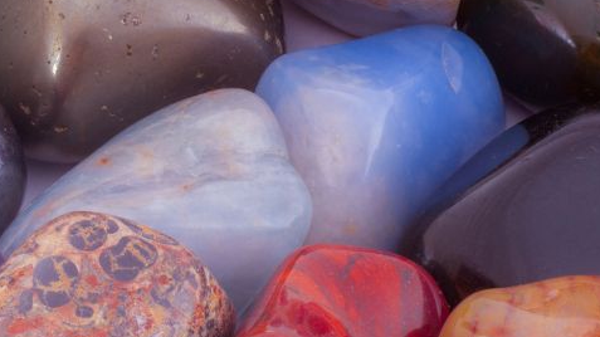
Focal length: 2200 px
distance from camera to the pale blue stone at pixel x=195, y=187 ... 15.9 centimetres
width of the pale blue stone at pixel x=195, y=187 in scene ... 1.6 centimetres
